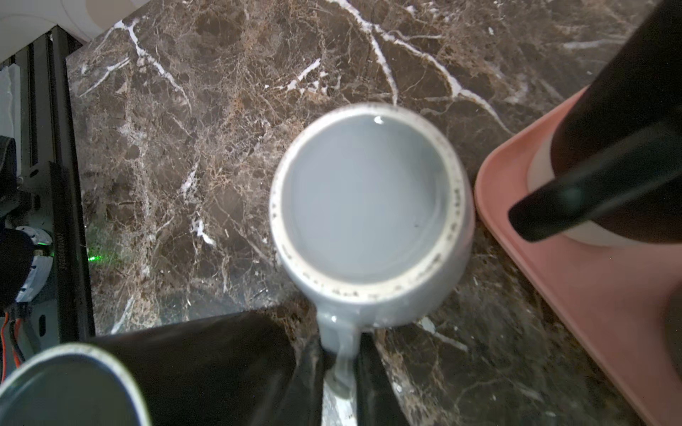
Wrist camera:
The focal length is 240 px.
The surface at (335, 151) is how far from the camera?
A) 7.0 cm B) 13.0 cm C) 3.8 cm
Answer: A)
The surface at (185, 164) is how far from the camera?
A) 21.2 cm B) 30.2 cm
Answer: A)
The surface at (498, 337) is how far from the camera?
A) 13.5 cm B) 34.0 cm C) 21.4 cm
Answer: A)
The surface at (142, 304) is how far from the camera?
A) 18.5 cm B) 11.7 cm C) 29.2 cm
Answer: A)
The surface at (503, 67) is how far from the camera?
A) 17.8 cm B) 30.1 cm
Answer: A)
The surface at (443, 63) is how far from the camera?
A) 18.8 cm B) 9.0 cm
Answer: A)
Looking at this photo, what's the depth of the surface at (107, 382)?
A) 4.9 cm B) 2.2 cm C) 3.3 cm D) 7.2 cm
Answer: D)
For the log: distance between the surface at (185, 164) and the surface at (503, 67)?
A) 17.8 cm B) 40.6 cm C) 61.3 cm D) 26.9 cm
Answer: D)
